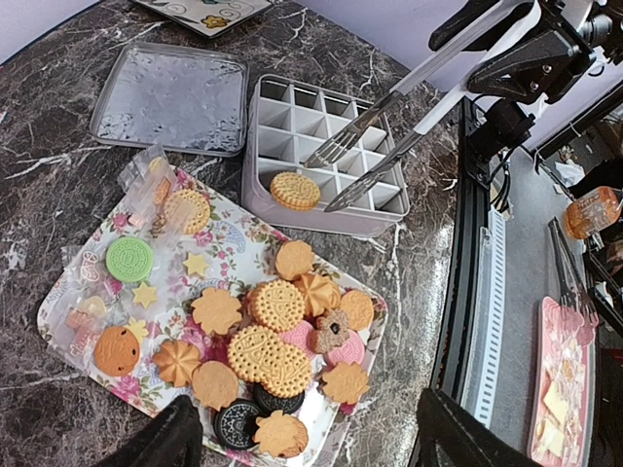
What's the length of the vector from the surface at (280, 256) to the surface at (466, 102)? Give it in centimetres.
About 66.0cm.
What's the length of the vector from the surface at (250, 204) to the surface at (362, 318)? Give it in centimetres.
About 16.6cm.
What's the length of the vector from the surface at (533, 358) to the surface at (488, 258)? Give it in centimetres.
About 19.3cm.
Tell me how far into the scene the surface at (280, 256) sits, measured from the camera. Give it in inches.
About 12.7in.
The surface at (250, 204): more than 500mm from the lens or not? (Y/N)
N.
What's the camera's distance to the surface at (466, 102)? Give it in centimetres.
About 70.2cm.
